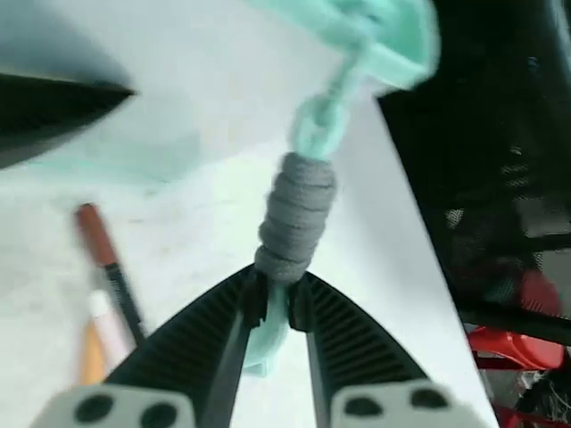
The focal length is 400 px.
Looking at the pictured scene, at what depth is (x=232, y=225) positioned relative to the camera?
0.999 ft

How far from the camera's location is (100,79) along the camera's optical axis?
0.877 ft

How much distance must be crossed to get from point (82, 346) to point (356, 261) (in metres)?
0.23

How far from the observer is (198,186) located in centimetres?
29.4

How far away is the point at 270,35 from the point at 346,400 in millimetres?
354

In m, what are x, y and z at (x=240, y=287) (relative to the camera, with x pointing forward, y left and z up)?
(0.118, 0.016, -0.022)

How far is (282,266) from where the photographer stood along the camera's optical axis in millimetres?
123

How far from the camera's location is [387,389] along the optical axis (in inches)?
3.10

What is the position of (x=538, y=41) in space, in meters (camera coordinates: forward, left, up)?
(0.322, -0.195, 0.139)

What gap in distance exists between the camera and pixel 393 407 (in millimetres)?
73

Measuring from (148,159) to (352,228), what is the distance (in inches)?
7.63

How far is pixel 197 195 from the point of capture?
11.50 inches

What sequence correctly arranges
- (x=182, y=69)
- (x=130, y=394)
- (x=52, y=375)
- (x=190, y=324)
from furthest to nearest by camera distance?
(x=182, y=69) > (x=52, y=375) > (x=190, y=324) > (x=130, y=394)

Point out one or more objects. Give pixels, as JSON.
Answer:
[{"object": "pull cord", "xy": [298, 209]}]

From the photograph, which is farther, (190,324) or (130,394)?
(190,324)

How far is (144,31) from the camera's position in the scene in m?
0.29

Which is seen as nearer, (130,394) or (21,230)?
(130,394)

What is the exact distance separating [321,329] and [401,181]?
1.174ft
